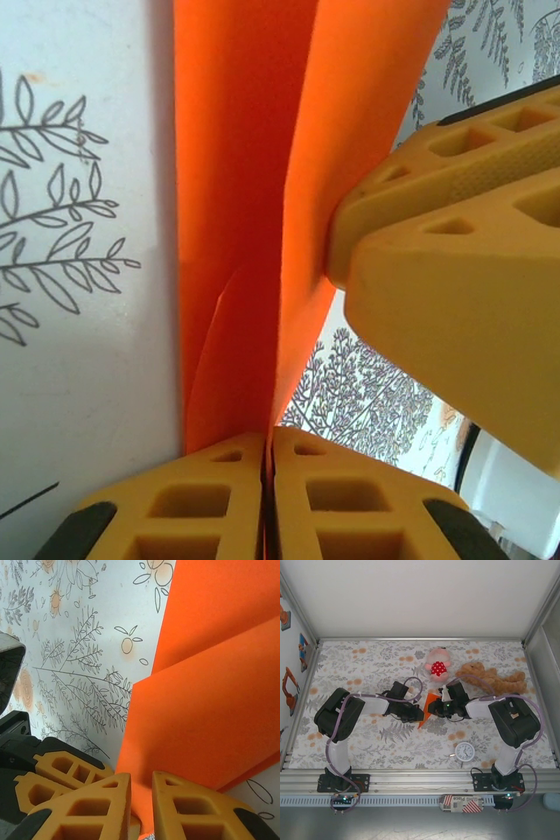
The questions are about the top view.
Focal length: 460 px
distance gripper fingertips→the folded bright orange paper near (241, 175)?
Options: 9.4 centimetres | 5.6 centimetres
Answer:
5.6 centimetres
